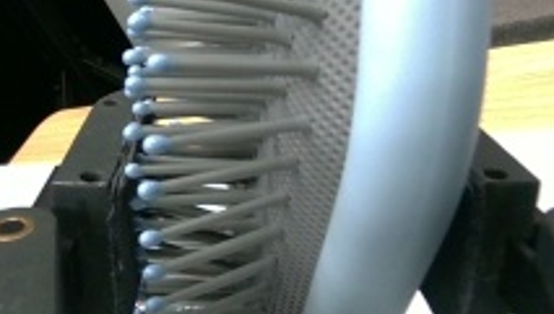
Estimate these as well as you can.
<question>For the spot at pixel 201,224 and the spot at pixel 37,136, whose distance to the camera is larger?</question>
<answer>Of the two, the spot at pixel 201,224 and the spot at pixel 37,136, the farther is the spot at pixel 37,136.</answer>
<question>the depth at the brush @ 396,97? Roughly is fine.</question>
<answer>From the lens, the brush @ 396,97 is about 3 inches away.</answer>
<question>When you look at this photo, can you tell me which of the two, the spot at pixel 50,268 or the spot at pixel 505,268, is positioned farther away from the camera that took it?</question>
<answer>Depth comparison of the spot at pixel 50,268 and the spot at pixel 505,268: the farther is the spot at pixel 505,268.</answer>
